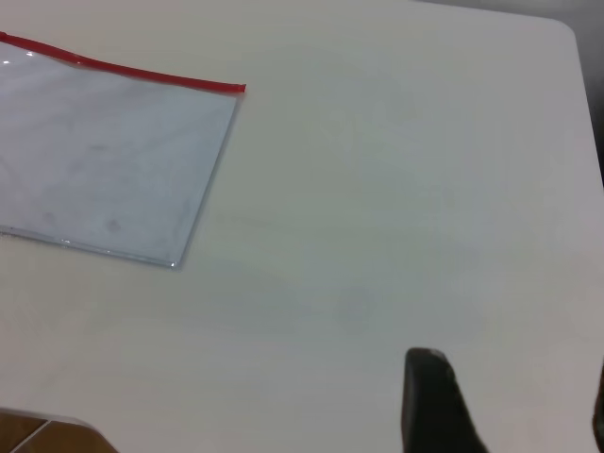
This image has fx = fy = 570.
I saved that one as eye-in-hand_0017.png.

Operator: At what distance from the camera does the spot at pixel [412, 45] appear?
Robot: About 27.0 inches from the camera.
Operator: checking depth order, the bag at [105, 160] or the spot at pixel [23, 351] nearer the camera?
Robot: The spot at pixel [23, 351] is closer.
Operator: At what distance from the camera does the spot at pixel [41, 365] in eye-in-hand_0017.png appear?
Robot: About 18.5 inches.
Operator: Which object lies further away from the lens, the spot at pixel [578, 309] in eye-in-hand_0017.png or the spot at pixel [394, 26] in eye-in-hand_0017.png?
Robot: The spot at pixel [394, 26] in eye-in-hand_0017.png, by depth.
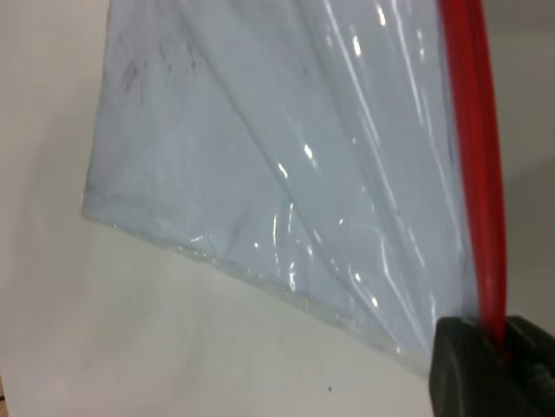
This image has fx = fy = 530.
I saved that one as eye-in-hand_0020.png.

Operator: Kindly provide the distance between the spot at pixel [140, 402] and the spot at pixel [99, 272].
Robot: Roughly 2.5 inches.
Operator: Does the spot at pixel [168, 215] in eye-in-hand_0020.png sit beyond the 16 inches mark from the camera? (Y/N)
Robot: N.
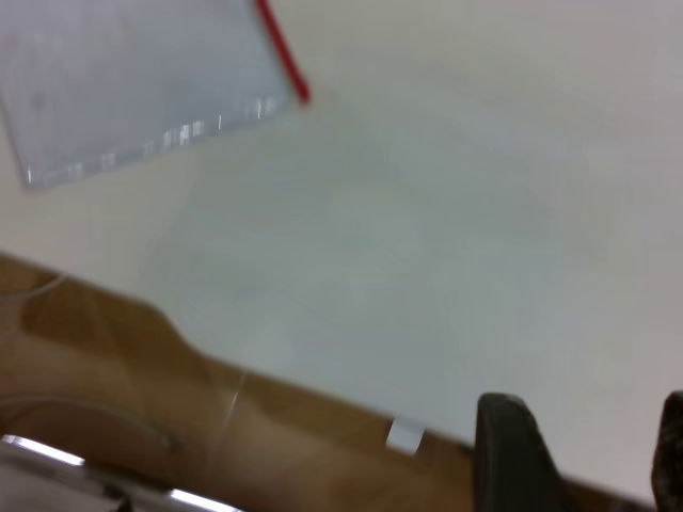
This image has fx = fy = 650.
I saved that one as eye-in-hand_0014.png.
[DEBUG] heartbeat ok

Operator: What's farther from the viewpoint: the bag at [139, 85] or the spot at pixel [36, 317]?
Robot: Probably the spot at pixel [36, 317].
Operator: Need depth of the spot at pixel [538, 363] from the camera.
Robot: Looks like 19.4 inches.
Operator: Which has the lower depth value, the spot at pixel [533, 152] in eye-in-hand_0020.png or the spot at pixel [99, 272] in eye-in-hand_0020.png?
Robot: Should be the spot at pixel [533, 152] in eye-in-hand_0020.png.
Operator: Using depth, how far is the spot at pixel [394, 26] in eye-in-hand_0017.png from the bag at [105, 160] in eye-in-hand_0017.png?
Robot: Somewhere around 14.9 inches.
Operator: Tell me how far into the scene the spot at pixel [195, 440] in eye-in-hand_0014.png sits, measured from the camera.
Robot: I'd say 52.5 inches.
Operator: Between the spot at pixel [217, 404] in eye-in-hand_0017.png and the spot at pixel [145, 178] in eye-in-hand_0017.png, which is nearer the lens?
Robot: The spot at pixel [217, 404] in eye-in-hand_0017.png is nearer the lens.
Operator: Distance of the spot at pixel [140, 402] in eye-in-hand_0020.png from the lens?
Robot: That's 8.7 inches.
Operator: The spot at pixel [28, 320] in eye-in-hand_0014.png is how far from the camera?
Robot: Somewhere near 54.6 inches.
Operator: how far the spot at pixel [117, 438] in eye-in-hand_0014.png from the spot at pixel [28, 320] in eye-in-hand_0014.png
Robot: approx 12.5 inches
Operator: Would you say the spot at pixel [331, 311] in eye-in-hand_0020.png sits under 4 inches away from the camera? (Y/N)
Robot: N.
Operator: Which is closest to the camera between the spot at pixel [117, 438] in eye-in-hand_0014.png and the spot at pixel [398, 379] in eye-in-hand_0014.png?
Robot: Should be the spot at pixel [398, 379] in eye-in-hand_0014.png.
